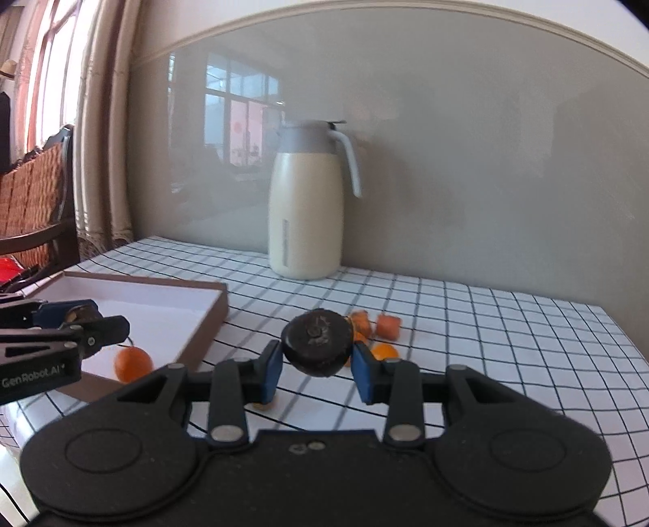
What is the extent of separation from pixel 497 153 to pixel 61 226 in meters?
1.182

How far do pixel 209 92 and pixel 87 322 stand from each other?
26.16 inches

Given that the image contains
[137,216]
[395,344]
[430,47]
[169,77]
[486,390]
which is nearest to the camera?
[486,390]

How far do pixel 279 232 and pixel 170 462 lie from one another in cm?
48.2

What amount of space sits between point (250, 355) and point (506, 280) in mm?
489

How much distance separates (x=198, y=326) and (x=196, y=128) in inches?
22.41

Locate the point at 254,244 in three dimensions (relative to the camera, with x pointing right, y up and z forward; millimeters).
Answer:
(-148, 75, 684)

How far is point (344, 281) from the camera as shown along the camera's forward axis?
535 mm

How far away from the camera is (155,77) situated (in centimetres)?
63.3

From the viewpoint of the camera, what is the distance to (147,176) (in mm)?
744

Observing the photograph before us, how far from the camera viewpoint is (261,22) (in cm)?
49.7

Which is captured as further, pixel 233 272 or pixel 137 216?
pixel 137 216

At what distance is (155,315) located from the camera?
0.387 meters

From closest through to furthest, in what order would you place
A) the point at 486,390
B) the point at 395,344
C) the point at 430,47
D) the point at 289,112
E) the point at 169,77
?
the point at 486,390 → the point at 395,344 → the point at 430,47 → the point at 289,112 → the point at 169,77

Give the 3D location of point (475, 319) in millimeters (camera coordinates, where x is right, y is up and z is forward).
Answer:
(240, -65, 415)

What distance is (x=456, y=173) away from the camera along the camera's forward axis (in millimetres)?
488

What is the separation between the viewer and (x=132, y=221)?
821 mm

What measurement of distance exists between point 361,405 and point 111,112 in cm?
92.5

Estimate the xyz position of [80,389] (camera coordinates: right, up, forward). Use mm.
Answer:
(-233, -110, 212)

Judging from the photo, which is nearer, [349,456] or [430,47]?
[349,456]

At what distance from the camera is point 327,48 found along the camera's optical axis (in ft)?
1.580

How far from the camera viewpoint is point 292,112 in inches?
21.77

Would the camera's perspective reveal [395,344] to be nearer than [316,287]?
Yes
